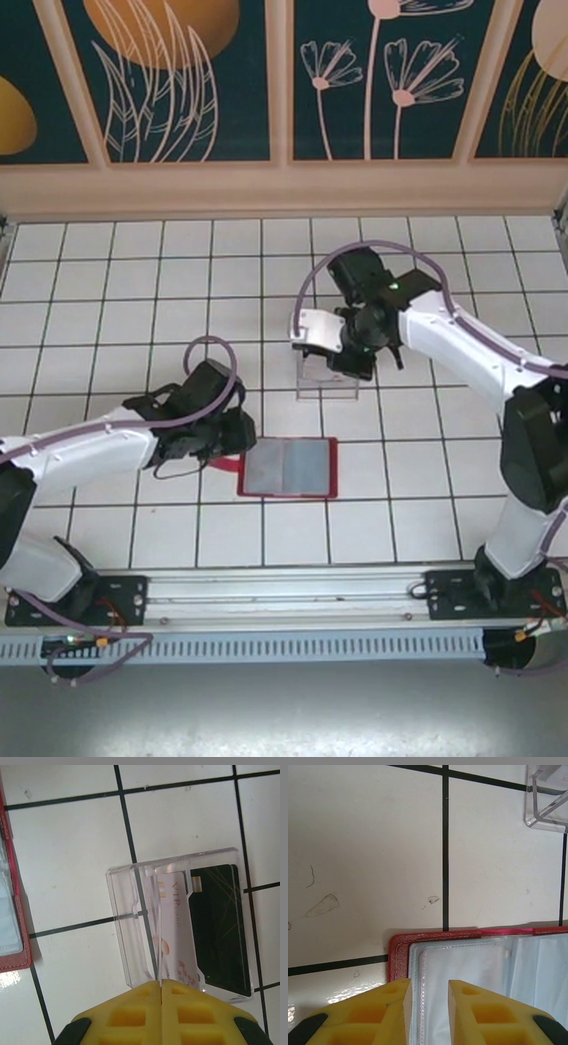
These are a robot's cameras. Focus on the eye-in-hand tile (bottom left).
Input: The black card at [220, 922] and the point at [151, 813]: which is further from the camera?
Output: point at [151, 813]
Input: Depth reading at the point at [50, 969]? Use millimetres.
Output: 197
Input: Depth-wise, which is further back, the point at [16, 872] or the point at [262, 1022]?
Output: point at [262, 1022]
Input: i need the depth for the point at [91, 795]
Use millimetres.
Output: 185
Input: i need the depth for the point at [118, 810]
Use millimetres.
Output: 188
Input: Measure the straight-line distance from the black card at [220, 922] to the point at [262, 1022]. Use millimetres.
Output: 147
